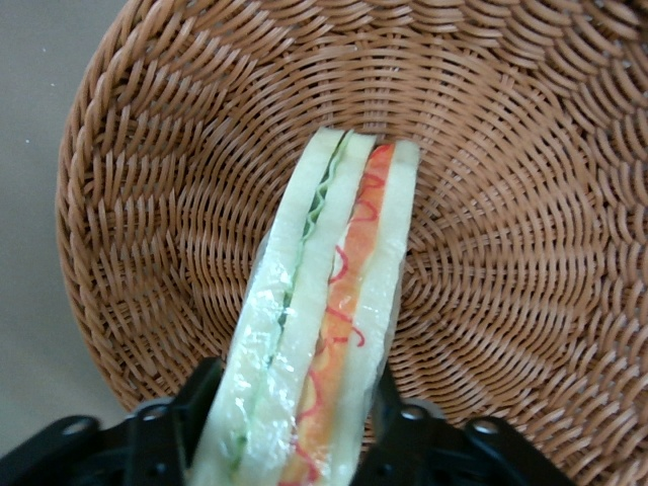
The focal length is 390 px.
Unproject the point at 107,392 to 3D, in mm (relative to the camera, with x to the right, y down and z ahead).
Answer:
(-155, 102, 277)

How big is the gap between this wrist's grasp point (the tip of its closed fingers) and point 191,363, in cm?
9.5

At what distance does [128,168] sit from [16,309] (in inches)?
6.56

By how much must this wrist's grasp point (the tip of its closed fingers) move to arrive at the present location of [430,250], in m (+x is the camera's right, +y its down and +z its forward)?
(0.064, -0.051, 0.034)

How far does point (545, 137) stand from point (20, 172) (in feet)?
0.951

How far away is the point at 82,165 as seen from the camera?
0.168 metres

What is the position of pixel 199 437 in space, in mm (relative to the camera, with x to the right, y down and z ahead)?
(-41, 61, 126)

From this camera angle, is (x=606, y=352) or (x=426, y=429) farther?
(x=606, y=352)

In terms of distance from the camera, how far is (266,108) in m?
0.190

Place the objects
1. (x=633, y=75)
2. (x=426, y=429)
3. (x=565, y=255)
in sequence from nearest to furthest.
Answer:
(x=426, y=429)
(x=633, y=75)
(x=565, y=255)

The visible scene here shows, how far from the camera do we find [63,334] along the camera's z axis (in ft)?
0.881

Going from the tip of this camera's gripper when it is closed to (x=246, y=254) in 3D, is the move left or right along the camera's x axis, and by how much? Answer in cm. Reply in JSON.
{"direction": "left", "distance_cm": 3.2}

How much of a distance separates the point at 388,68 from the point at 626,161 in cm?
10.8

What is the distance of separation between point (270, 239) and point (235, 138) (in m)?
0.082

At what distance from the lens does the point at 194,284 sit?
0.225 metres

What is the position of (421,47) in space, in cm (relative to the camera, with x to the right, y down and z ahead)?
(4.2, -8.9, 17.2)

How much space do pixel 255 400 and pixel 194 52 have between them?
14.0 centimetres

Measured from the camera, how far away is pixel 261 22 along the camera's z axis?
16.5 cm

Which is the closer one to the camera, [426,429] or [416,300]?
[426,429]

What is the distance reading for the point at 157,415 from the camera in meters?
0.111

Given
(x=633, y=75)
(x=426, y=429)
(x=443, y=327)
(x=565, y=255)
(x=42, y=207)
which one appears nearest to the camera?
(x=426, y=429)

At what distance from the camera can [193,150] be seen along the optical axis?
0.204 meters

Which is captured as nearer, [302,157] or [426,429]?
[426,429]

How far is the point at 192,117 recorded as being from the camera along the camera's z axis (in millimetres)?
190

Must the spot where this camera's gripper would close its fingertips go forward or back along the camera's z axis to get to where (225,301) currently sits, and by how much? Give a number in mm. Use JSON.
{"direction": "forward", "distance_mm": 63}

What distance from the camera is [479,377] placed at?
21.2 cm

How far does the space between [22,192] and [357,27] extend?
222 millimetres
